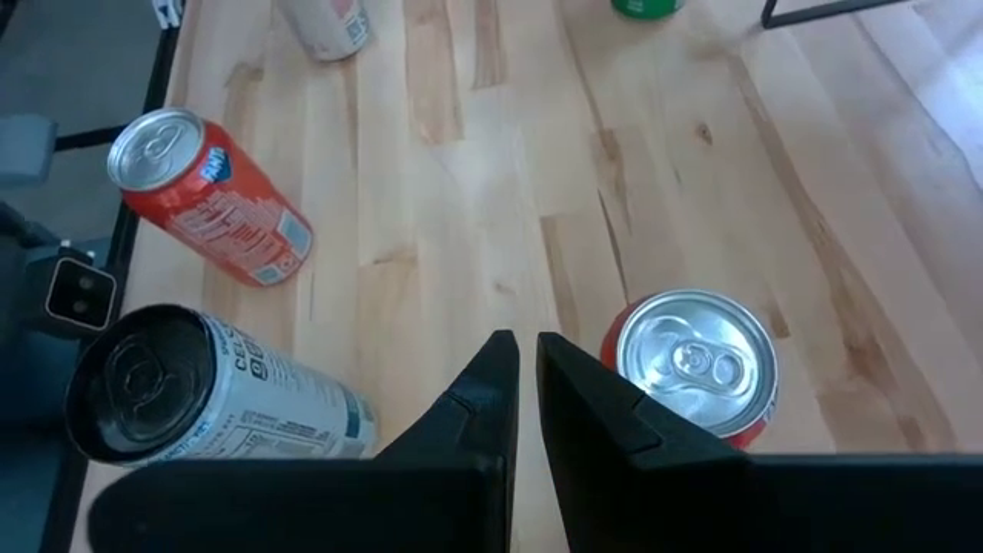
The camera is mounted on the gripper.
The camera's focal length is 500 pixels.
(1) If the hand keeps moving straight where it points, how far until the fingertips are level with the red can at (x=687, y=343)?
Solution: The red can at (x=687, y=343): 6.2 centimetres.
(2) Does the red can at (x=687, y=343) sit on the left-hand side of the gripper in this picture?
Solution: no
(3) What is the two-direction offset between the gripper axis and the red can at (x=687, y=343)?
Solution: The gripper should go 5.9 centimetres to the right and 3.0 centimetres down.
